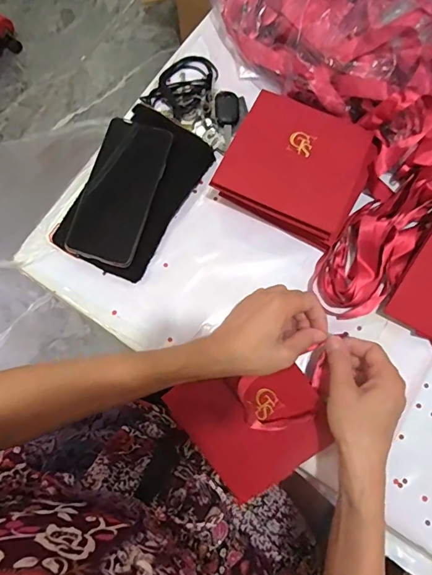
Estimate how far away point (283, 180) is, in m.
0.453
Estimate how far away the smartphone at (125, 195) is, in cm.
47.9
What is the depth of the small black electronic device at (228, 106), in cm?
51.5
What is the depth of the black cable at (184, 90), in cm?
52.8
